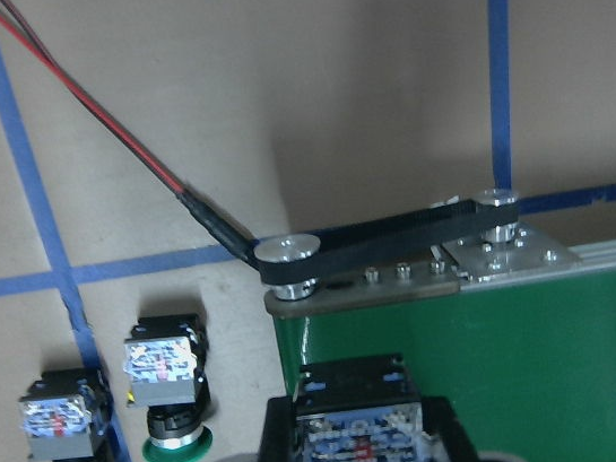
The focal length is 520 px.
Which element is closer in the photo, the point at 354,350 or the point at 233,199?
the point at 354,350

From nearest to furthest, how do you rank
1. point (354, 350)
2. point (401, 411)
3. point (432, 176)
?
point (401, 411), point (354, 350), point (432, 176)

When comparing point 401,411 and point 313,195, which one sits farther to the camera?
point 313,195

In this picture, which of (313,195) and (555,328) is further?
(313,195)

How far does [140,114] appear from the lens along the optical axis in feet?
0.85

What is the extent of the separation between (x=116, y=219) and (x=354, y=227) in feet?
0.41

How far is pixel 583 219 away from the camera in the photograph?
289 mm

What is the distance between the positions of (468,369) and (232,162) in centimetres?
15.1

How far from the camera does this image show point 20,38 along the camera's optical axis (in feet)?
0.80

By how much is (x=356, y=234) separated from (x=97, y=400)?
0.18 metres

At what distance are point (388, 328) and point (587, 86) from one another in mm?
165

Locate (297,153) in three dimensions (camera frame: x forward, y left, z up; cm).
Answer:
(26.8, 0.5, 4.0)

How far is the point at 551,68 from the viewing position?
263 mm

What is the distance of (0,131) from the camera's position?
0.26m

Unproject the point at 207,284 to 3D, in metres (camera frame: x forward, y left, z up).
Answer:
(0.288, 0.055, -0.029)

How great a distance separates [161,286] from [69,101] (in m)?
0.10

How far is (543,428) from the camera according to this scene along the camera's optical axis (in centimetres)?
24.2

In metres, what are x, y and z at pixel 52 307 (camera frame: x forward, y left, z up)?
(0.287, 0.139, -0.042)

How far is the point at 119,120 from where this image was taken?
0.26 metres

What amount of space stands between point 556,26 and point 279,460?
0.24m

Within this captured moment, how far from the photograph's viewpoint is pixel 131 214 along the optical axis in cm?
27.3

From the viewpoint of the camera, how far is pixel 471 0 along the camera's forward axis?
0.826 ft

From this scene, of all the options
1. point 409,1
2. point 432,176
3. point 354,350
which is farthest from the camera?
point 432,176
